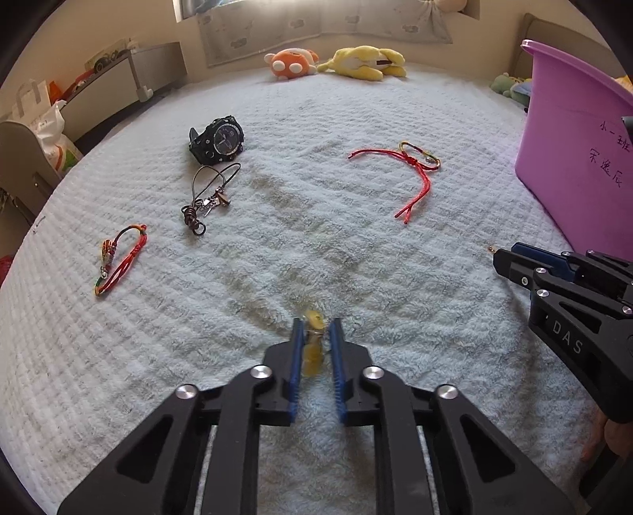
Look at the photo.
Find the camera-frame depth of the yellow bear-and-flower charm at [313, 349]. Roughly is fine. ~11 centimeters
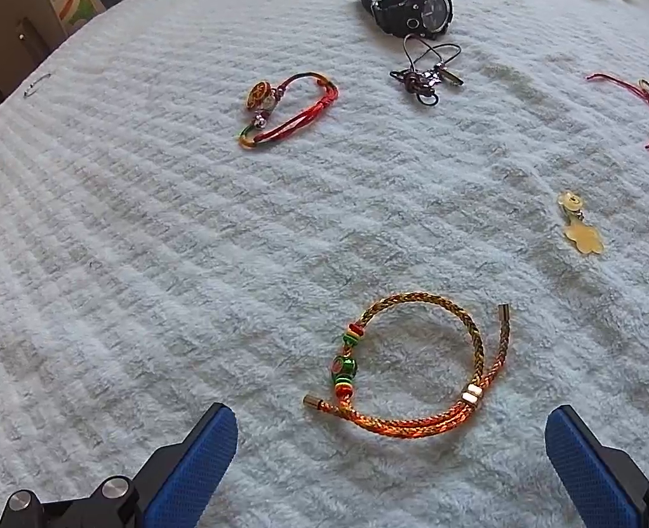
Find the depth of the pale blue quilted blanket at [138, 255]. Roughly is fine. ~18 centimeters
